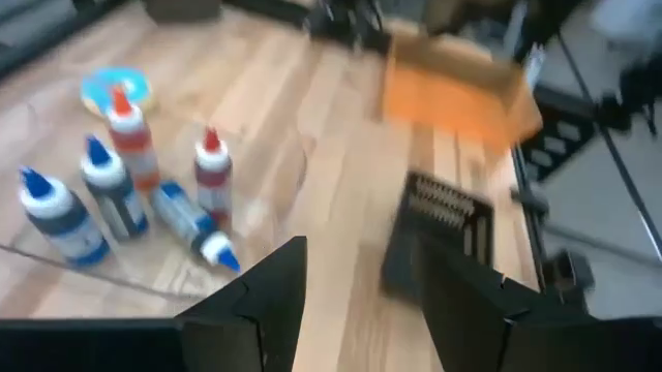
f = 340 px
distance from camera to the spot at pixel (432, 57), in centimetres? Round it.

65

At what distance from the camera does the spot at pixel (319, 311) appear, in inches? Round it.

13

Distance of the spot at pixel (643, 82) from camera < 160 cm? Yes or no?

Yes

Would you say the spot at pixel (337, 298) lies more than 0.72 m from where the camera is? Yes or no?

No

